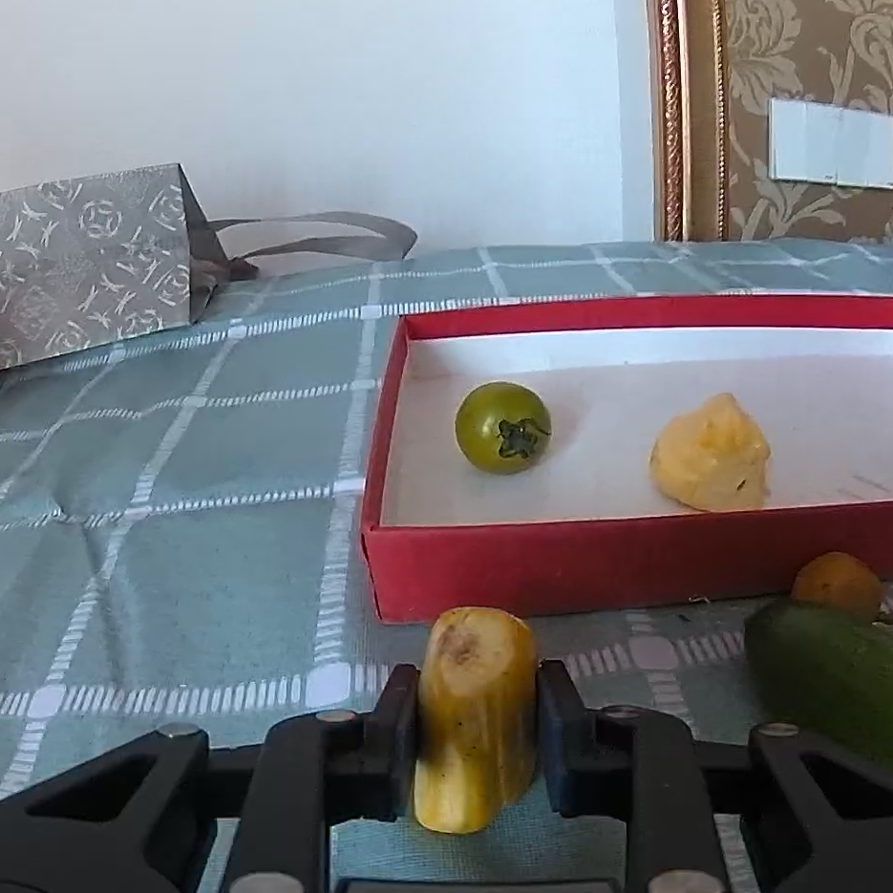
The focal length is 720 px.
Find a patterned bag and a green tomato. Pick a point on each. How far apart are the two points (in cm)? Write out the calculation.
Patterned bag: at (53, 268), depth ≈ 41.7 cm
Green tomato: at (498, 423), depth ≈ 24.7 cm
Gap across the image ≈ 33.5 cm
Depth gap = 41.7 − 24.7 = 17.0 cm
Total distance = √(gap across the image² + depth gap²) = √(33.5² + 17.0²) = 37.6 cm
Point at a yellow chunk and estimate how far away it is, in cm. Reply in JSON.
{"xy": [711, 454], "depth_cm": 22.7}
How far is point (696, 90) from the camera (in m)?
0.591
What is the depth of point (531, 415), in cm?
25.1
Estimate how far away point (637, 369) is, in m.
0.340
